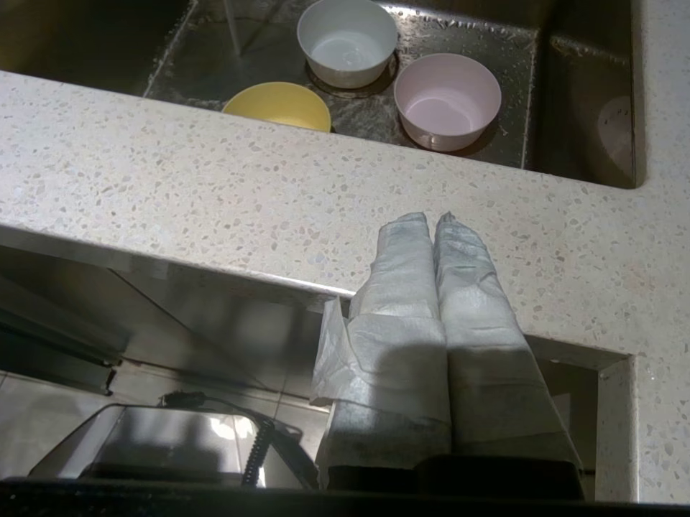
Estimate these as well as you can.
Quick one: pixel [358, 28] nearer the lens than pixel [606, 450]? no
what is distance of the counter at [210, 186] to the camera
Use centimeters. 27.0
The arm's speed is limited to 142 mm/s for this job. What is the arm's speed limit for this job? The arm's speed limit is 142 mm/s.
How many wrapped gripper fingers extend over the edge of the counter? Two wrapped fingers
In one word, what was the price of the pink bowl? Unknown
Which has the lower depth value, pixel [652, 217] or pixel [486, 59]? pixel [652, 217]
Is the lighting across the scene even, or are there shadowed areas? Uneven, with shadowed areas
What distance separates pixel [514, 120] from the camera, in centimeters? 55.2
